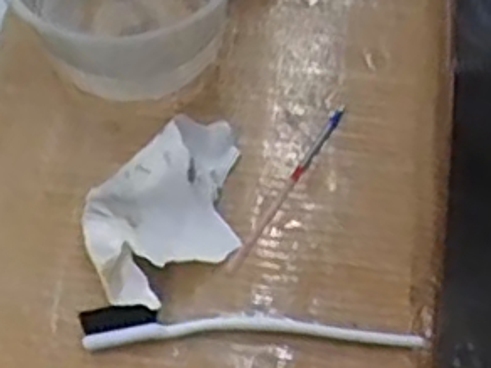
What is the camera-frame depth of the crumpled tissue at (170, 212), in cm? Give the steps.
Edges: (161, 130), (160, 308)
True size across the line of sight ≈ 9.5 cm
Size in the image = √((161 − 160)² + (308 − 130)²) = 178 px
Focal length ≈ 960 px
Distance from the camera = focal length × true size / size in the image = 960 × 9.5 / 178 = 51.2 cm
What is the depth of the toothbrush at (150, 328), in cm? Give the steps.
Edges: (81, 338), (423, 336)
True size across the line of sight ≈ 17.2 cm
Size in the image = √((423 − 81)² + (338 − 336)²) = 342 px
Distance from the camera = focal length × true size / size in the image = 960 × 17.2 / 342 = 48.3 cm
